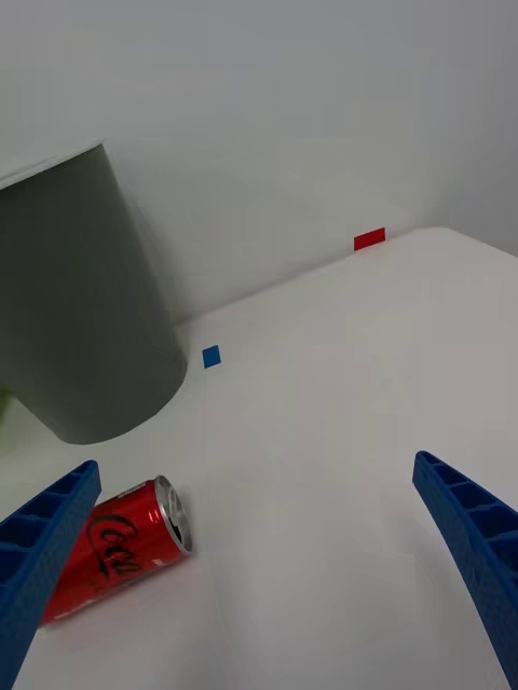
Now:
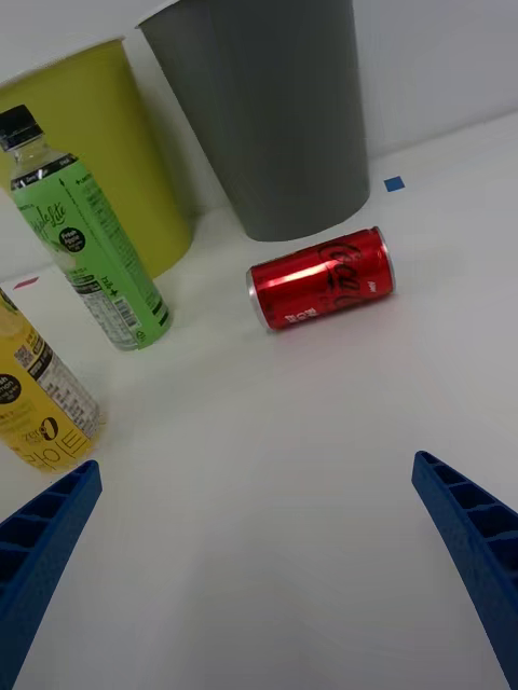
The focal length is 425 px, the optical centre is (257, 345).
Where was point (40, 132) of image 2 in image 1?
out of view
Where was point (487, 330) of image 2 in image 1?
[286, 620]
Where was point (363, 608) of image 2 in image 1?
out of view
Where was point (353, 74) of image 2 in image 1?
[134, 272]
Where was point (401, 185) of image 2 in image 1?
[218, 360]
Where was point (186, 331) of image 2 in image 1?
out of view
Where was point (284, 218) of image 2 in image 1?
[84, 423]
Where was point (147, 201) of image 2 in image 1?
out of view
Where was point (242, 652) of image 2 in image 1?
out of view
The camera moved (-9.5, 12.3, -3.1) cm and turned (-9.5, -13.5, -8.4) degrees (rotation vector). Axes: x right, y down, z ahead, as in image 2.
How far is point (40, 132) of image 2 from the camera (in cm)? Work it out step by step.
Match in image 1: out of view, so can't triangulate
Depth ≈ 30.8 cm
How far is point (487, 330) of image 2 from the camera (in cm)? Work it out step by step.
Match in image 1: (286, 620)
Lens distortion: small
Corrected for the turn = (286, 620) rotated by (9.5, 13.5, 8.4) degrees = (349, 544)
Disparity in y = 544 - 330 = 214 px
Pixels from centre = 544 - 345 = 199 px
Depth = (focal length × move down - pixels from centre × move ahead) / disparity = (425 × 12.3 - 199 × (-3.1)) / 214 = (5227.5 - (-616.9)) / 214 = 5844.4 / 214 = 27.3 cm
